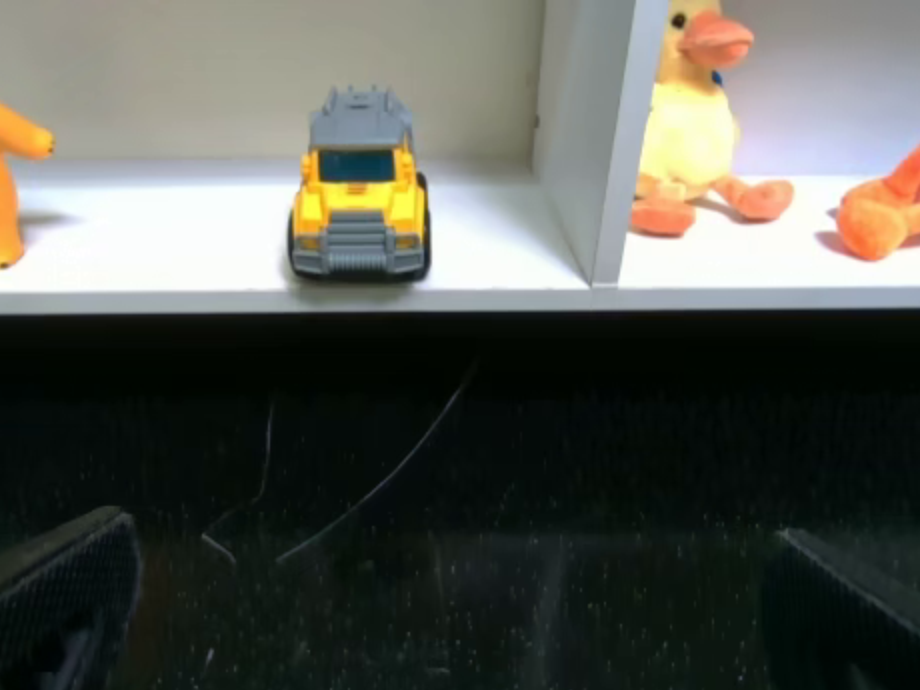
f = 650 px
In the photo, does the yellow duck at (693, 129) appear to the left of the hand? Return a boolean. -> False
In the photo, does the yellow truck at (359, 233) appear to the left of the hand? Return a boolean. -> True
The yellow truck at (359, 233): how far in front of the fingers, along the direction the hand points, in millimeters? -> 190 millimeters
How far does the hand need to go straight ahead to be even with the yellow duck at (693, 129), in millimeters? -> 294 millimeters
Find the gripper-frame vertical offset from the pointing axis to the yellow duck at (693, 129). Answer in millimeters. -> Up 32 millimeters
